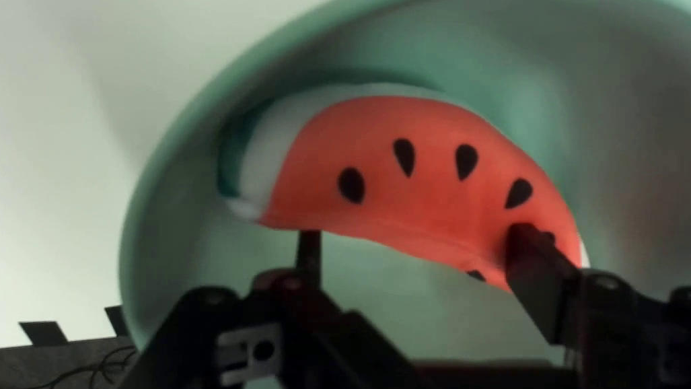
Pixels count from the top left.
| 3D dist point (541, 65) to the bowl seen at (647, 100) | 3.1 cm |
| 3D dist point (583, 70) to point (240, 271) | 12.4 cm |
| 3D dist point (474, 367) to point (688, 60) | 8.2 cm |
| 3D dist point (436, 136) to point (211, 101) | 7.8 cm |
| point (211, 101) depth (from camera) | 9.1 cm |
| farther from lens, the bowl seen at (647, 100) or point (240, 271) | Point (240, 271) |
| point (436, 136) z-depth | 14.9 cm |
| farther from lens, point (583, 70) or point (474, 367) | Point (583, 70) |
